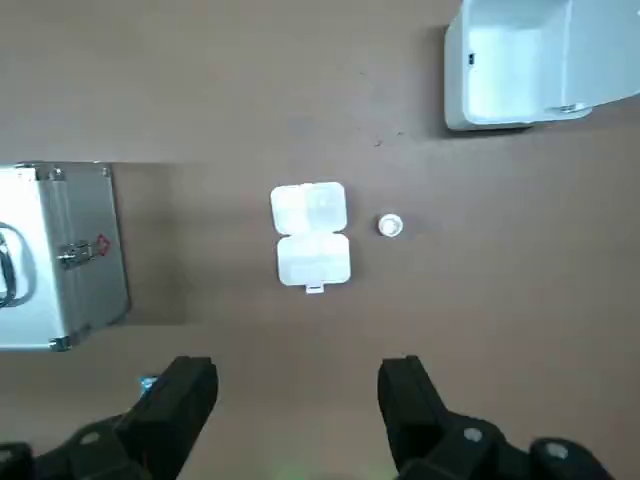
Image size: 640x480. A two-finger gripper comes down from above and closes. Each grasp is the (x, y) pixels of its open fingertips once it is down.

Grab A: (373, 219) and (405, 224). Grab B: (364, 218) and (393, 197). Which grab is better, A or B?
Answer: A

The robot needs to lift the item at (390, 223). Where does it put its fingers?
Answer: [[373, 232], [404, 213]]

